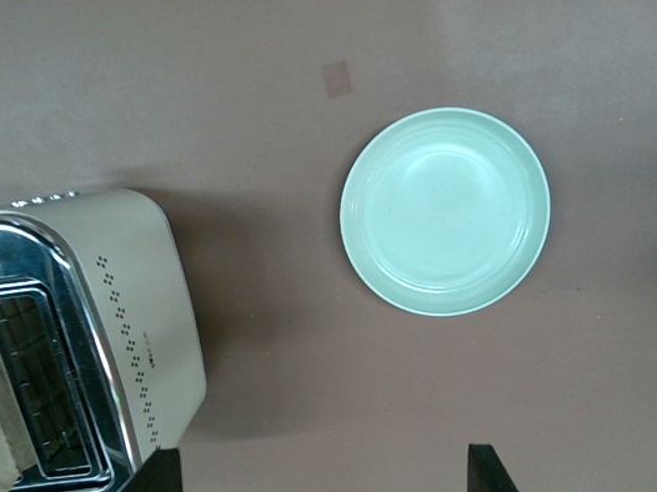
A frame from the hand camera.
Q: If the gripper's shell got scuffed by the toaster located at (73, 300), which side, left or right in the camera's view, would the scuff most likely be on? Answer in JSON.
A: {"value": "left"}
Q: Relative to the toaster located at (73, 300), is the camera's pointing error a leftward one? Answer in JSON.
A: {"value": "no"}
